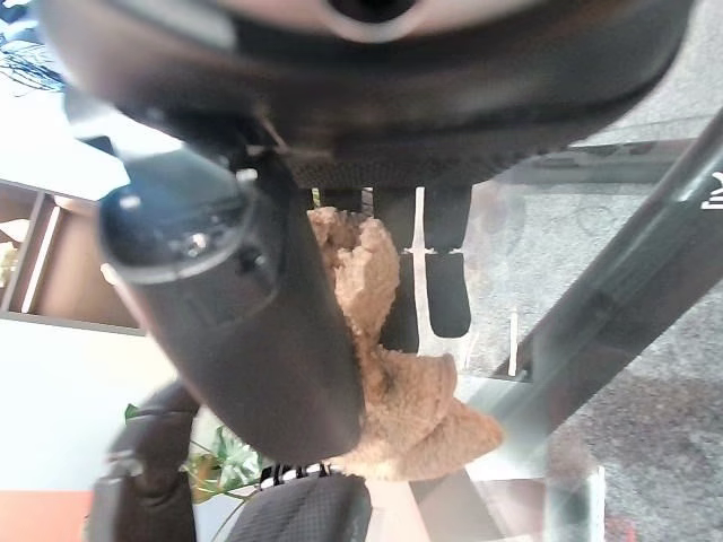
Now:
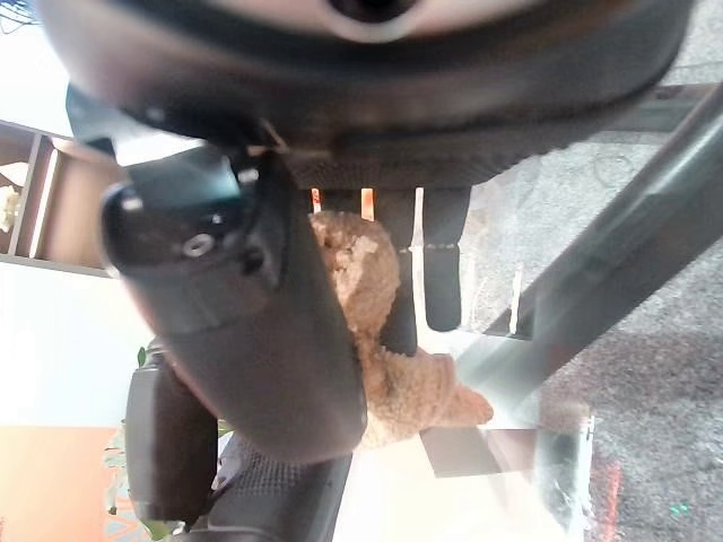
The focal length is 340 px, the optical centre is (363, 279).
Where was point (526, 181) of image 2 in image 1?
[513, 229]
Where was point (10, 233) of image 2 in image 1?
[5, 288]
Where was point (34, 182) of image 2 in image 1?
[34, 238]
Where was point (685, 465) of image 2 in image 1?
[697, 523]
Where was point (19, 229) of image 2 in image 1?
[15, 284]
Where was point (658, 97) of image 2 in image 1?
[631, 153]
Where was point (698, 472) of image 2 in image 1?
[712, 530]
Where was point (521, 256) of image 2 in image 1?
[513, 302]
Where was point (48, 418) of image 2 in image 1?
[30, 481]
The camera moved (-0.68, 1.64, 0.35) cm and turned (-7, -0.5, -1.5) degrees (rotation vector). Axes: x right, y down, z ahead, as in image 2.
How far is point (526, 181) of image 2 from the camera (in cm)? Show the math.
In image 1: (513, 229)
Lens distortion: small
With the camera's turn undone = (513, 229) rotated by (7, 0.5, 1.5) degrees = (522, 189)
Shift in y = 189 - 181 = 8 px, too small to triangulate
Depth by eye ≈ 72.6 cm
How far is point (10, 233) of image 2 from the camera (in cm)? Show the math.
In image 1: (5, 288)
Lens distortion: too large to triangulate
Depth by eye ≈ 108.0 cm
